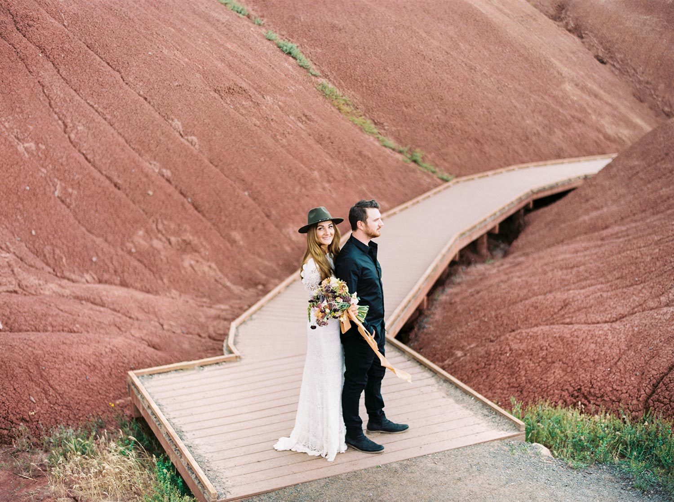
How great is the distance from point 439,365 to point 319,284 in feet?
15.3

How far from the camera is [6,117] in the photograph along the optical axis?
12.2 metres

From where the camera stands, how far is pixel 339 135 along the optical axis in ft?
60.6

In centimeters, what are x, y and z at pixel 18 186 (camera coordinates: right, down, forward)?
(-560, -114, 1128)

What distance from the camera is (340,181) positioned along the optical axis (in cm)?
1662

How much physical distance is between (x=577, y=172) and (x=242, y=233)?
11597mm

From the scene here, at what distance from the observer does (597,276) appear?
31.8 feet

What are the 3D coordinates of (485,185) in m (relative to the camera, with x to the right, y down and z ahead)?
(4.23, -1.86, 18.38)

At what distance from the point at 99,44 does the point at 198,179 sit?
4587mm

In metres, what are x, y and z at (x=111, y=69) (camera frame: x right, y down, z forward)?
(-5.27, -4.24, 15.00)

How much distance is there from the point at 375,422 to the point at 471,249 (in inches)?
365

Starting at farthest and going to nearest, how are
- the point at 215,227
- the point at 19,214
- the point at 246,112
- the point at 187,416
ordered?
the point at 246,112 > the point at 215,227 > the point at 19,214 > the point at 187,416

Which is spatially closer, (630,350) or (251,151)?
(630,350)

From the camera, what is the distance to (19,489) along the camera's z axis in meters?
6.39

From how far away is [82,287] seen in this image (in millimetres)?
10164

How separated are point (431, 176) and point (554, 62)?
487 inches

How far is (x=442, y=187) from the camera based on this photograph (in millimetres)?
18062

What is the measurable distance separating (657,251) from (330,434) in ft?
20.5

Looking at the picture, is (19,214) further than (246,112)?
No

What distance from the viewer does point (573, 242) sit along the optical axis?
12117mm

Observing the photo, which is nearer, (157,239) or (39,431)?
(39,431)

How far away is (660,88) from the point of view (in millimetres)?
29891

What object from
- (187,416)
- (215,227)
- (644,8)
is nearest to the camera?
(187,416)
